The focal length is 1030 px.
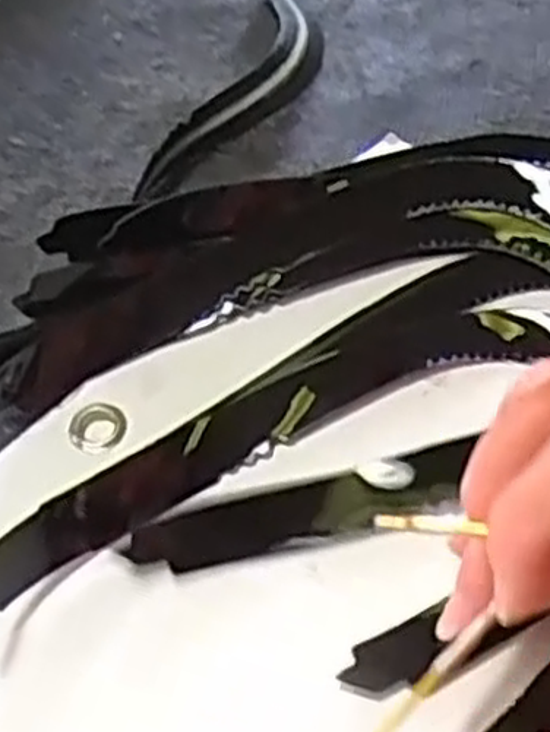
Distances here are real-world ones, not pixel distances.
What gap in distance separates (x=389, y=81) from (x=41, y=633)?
242 mm

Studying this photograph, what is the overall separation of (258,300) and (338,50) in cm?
13.9

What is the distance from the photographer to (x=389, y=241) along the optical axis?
33.4cm

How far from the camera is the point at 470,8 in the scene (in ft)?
1.390

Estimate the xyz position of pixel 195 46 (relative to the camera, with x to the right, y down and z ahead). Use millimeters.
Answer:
(-31, -131, 424)

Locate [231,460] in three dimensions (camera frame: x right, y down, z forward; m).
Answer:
(-0.011, 0.027, 0.300)

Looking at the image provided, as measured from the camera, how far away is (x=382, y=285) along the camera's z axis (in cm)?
32.7

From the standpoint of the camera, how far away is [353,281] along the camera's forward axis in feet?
1.079

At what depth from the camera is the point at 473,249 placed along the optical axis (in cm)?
33.1

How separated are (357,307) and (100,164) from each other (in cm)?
12.0

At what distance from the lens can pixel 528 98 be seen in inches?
15.01

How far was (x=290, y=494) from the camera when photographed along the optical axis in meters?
0.283

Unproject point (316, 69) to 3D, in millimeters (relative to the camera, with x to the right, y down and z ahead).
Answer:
(17, -117, 403)

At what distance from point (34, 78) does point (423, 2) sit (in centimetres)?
16.2

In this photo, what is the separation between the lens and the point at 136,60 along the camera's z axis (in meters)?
0.422

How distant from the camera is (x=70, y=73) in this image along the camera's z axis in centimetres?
41.9

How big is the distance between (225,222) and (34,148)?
9.5cm

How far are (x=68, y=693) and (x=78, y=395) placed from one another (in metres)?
0.089
